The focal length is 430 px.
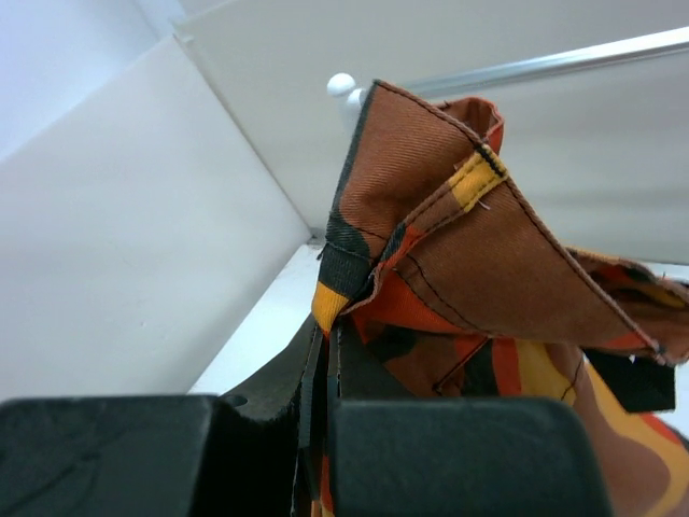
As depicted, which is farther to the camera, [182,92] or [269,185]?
[269,185]

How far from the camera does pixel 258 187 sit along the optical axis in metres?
1.027

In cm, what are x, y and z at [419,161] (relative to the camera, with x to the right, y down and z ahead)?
(1.9, -2.6, 10.8)

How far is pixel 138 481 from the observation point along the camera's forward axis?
0.030m

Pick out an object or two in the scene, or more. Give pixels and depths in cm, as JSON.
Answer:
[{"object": "folded cloth", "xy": [474, 259], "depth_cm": 11.9}, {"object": "rail", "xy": [560, 59], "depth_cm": 54.8}]

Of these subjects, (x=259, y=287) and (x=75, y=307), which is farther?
(x=259, y=287)

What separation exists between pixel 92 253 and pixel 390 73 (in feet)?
2.030

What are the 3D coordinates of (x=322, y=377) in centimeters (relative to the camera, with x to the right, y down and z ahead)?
(-0.5, 2.5, 9.2)

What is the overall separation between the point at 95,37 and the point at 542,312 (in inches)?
34.01

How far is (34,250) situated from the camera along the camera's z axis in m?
0.709

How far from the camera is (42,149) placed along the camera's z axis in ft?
2.286

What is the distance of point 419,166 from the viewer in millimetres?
109

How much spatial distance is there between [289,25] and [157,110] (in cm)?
31.4

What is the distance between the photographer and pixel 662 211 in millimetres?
634

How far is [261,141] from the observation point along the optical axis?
98.7 centimetres

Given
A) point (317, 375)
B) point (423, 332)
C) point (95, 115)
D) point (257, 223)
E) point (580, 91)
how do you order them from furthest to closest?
point (257, 223) > point (95, 115) > point (580, 91) > point (423, 332) > point (317, 375)

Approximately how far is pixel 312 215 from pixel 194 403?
1085mm

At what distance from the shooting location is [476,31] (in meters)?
0.578
